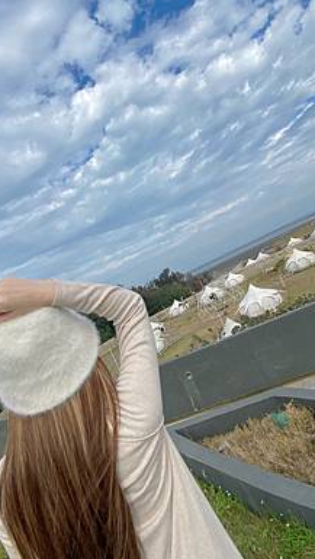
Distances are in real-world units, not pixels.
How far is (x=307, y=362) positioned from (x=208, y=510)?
6.96 metres

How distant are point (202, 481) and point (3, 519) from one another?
12.5ft

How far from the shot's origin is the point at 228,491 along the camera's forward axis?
4.19 m

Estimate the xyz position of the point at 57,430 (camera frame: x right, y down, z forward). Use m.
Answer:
(-0.22, 0.33, 1.15)

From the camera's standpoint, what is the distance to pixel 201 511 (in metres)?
1.33

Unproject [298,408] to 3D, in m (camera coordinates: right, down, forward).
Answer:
(1.30, 1.19, 4.67)

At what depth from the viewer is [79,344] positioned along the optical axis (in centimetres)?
118

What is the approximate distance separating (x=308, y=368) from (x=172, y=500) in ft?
23.4

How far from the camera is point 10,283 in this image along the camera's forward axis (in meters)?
1.12

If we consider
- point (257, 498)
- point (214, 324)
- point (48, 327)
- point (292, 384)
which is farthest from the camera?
point (214, 324)

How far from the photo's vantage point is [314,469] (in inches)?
147

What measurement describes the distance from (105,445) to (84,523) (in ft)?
0.63

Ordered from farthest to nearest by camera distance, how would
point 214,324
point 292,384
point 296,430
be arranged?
point 214,324
point 292,384
point 296,430

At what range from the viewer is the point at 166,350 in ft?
77.9

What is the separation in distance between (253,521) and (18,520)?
288cm

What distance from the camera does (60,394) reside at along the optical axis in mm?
1156

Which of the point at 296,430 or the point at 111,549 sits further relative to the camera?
the point at 296,430

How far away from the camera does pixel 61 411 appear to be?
1.16 meters

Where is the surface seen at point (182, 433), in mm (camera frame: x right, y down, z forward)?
(284, 1719, 5787)

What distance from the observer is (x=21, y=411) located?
116 centimetres

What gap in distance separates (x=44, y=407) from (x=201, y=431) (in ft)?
15.7

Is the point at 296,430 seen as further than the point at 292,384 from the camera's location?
No

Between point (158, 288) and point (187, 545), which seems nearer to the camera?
point (187, 545)
